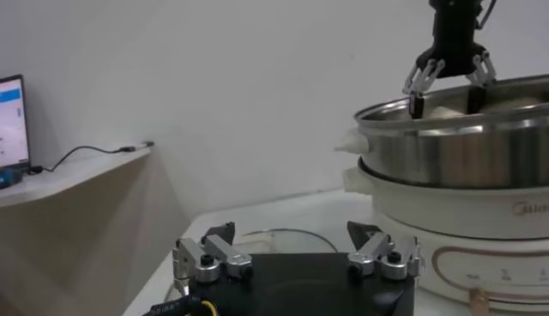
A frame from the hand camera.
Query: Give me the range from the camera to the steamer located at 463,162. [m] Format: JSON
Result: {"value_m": 0.265}
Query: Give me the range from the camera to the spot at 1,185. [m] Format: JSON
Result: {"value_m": 0.518}
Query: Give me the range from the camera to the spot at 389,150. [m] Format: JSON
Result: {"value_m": 0.324}
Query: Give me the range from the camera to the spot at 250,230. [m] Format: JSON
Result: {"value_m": 0.625}
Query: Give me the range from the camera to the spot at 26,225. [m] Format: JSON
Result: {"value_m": 0.845}
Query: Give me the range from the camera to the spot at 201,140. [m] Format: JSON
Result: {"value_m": 0.741}
